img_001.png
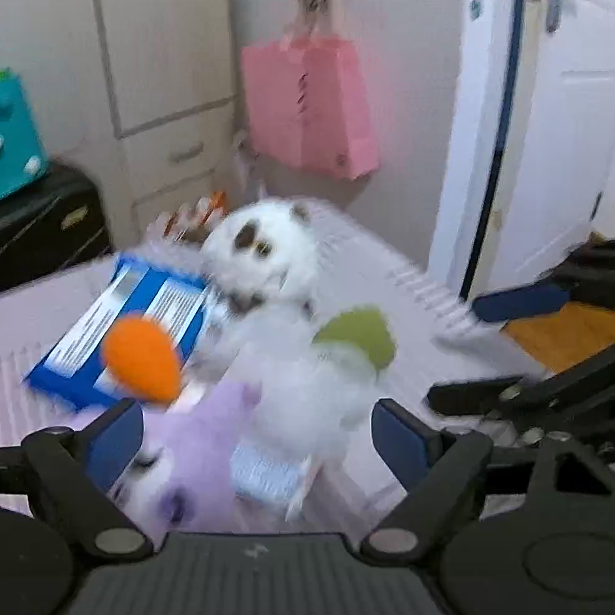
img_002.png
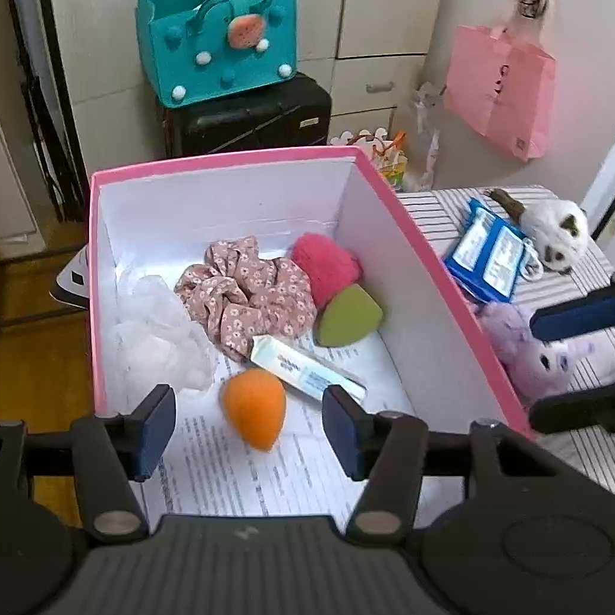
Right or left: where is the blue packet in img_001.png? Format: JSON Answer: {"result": "left"}
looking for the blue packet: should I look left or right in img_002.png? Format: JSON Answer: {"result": "right"}
